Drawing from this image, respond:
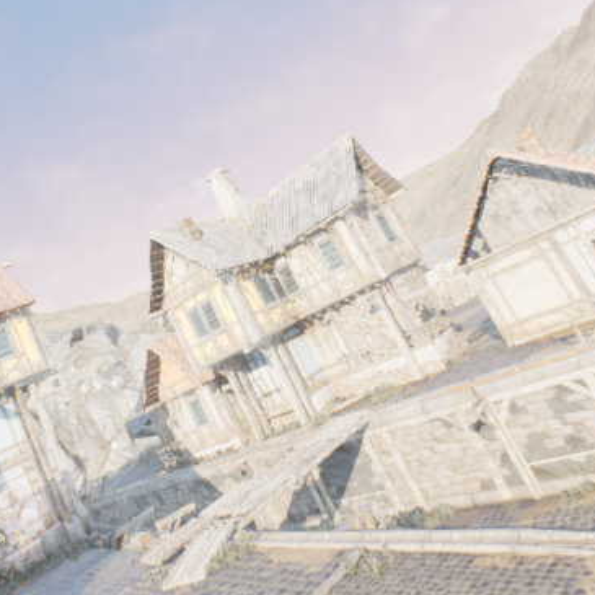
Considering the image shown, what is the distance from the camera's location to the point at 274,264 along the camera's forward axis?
76.2 feet

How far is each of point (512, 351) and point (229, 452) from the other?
44.0 ft

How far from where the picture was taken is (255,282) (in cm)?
2200

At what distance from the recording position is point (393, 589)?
8188 millimetres

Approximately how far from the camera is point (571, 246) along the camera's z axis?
1756 centimetres

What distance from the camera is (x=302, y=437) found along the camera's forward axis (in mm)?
20590

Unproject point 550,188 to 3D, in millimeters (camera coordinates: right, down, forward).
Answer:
(7766, -3523, 17294)

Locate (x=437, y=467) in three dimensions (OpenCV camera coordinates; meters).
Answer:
(4.24, 5.23, 17.88)

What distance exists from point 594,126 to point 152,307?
254ft

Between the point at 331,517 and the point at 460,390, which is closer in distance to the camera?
the point at 460,390

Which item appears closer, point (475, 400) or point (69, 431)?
point (475, 400)

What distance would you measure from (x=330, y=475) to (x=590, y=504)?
842cm

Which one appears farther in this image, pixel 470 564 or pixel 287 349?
pixel 287 349

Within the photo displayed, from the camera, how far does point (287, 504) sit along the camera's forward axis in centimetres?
2184

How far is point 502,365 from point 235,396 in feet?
43.0

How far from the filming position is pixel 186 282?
22.1 m

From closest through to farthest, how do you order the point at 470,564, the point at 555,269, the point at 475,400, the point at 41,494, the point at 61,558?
the point at 470,564 → the point at 475,400 → the point at 555,269 → the point at 61,558 → the point at 41,494

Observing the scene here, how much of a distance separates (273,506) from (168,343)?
9.25 meters

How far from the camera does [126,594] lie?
12908 mm

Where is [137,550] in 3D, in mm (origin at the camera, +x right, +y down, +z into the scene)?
(-4885, 7489, 15976)

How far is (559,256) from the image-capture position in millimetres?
17767

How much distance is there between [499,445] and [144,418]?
77.2 feet

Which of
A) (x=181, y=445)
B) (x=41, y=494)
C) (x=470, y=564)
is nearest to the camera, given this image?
(x=470, y=564)
